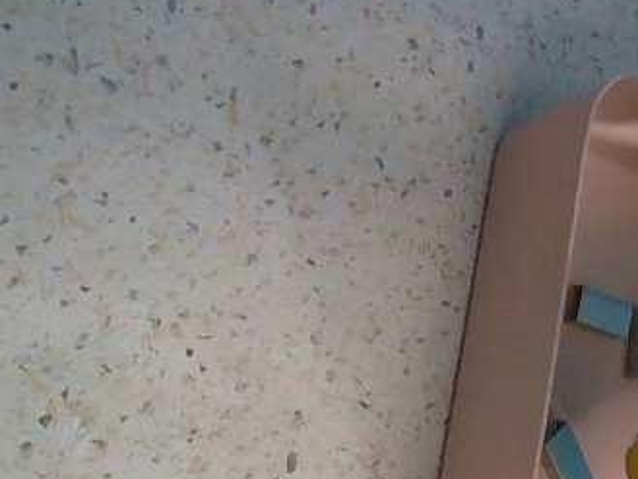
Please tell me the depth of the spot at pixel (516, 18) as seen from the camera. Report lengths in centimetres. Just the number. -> 24.5
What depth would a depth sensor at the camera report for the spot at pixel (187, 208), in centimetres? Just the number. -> 18.8
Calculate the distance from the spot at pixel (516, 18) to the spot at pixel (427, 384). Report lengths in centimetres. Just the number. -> 12.1
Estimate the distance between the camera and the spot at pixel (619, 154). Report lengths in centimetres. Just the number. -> 25.4
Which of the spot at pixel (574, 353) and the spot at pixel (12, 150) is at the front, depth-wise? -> spot at pixel (12, 150)
